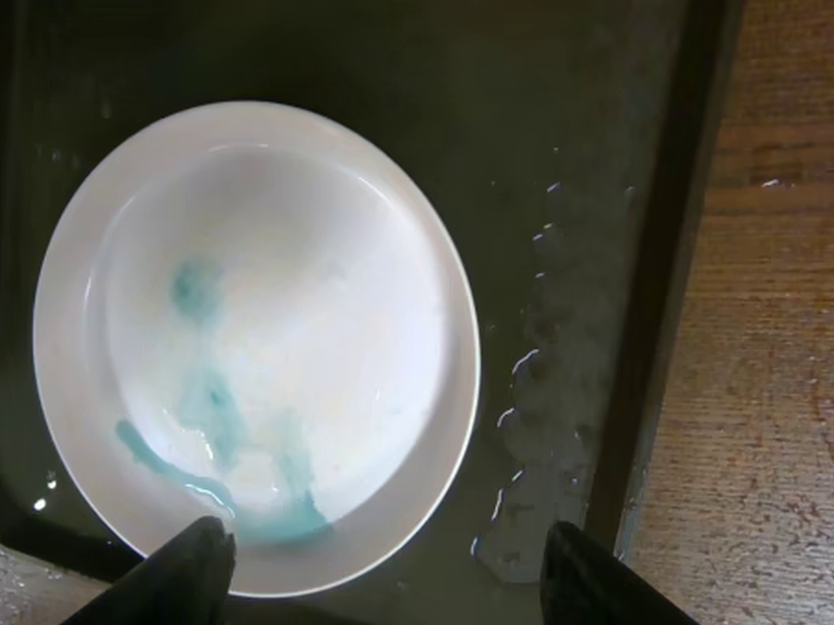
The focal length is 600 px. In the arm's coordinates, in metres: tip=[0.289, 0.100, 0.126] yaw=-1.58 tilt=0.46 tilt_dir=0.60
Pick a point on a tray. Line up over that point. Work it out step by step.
Tray: pixel (537, 102)
Spot straight below the gripper: (477, 410)
Error right in the picture ≈ 0.019 m
Error up in the picture ≈ 0.109 m
Picture right, in the arm's axes = (cos(yaw), sin(yaw)) = (cos(-1.58), sin(-1.58)) = (-0.009, -1.000)
Picture up, in the arm's axes = (-sin(yaw), cos(yaw)) = (1.000, -0.009)
Move = error right · picture right + error up · picture up = 0.019 · (-0.009, -1.000) + 0.109 · (1.000, -0.009) = (0.109, -0.020) m
Target = tip + move = (0.289, 0.100) + (0.109, -0.020) = (0.398, 0.080) m
Length of the move = √(0.109² + (-0.020)²) = 0.111 m
Lined up already (within 0.02 m)? 0.111 ≥ 0.02, so no
